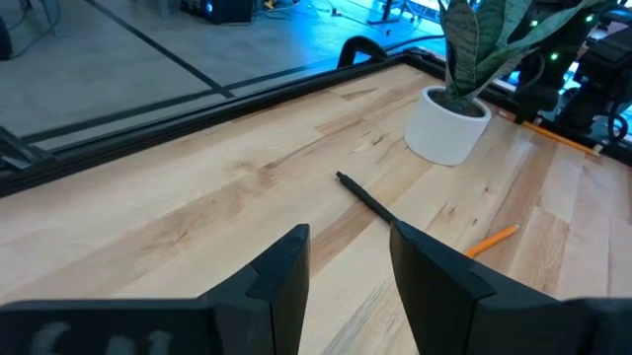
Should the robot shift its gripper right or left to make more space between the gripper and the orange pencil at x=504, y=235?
left
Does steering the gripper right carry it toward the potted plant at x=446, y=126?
yep
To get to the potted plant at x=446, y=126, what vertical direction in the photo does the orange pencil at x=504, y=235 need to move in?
up
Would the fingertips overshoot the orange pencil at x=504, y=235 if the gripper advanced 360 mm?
yep
